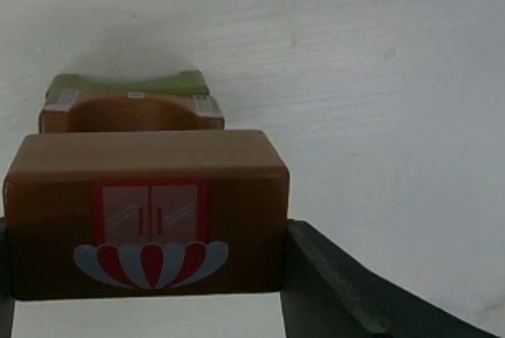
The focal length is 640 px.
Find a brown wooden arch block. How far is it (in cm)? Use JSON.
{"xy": [118, 214], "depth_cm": 13.2}
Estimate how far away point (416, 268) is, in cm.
28.9
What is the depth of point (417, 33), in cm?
25.7
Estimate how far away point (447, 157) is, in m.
0.273
